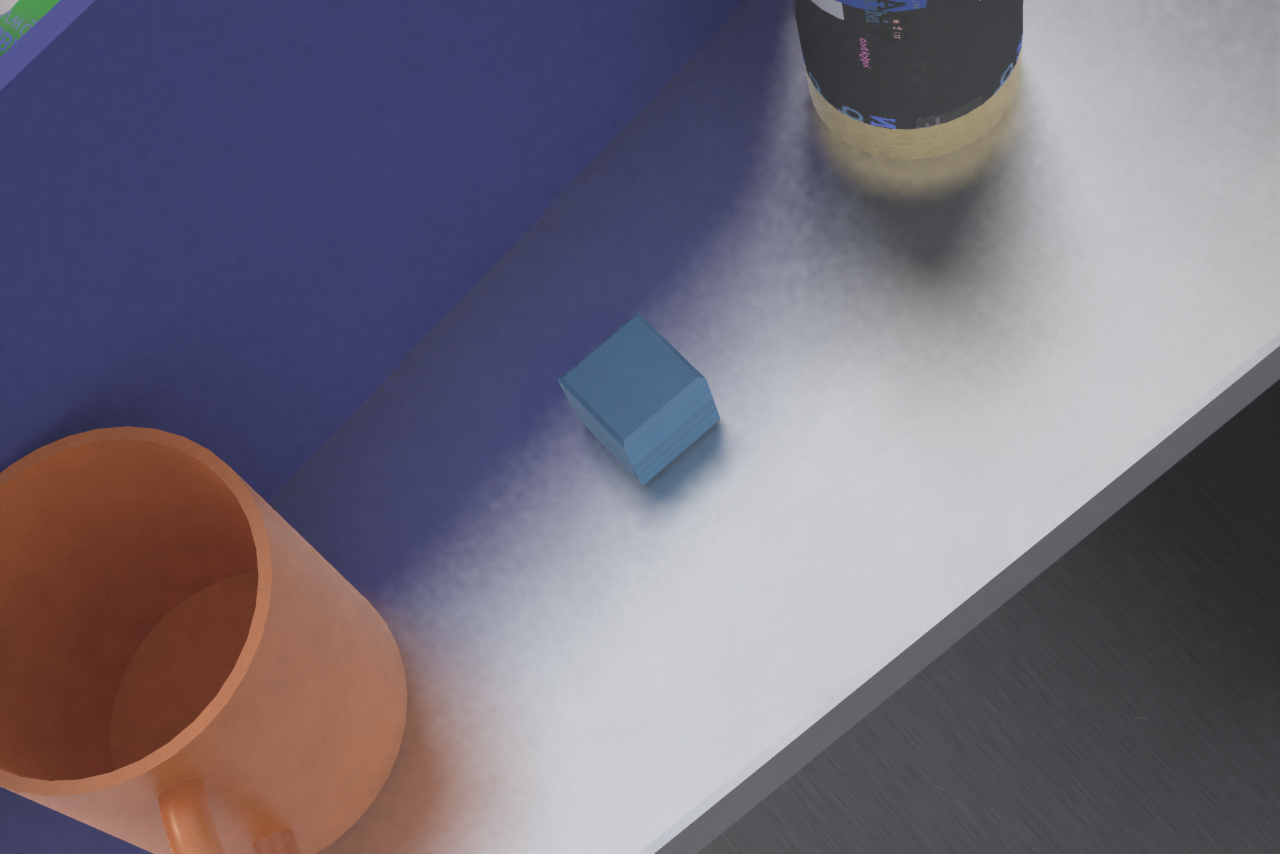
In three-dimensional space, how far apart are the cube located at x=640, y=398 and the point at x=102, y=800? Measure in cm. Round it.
16 cm
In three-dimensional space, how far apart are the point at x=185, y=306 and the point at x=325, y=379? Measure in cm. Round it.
7 cm
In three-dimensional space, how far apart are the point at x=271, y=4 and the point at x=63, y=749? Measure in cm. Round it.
19 cm
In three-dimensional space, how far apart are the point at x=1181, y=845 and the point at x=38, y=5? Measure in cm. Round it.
89 cm
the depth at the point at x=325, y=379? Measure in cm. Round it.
47 cm
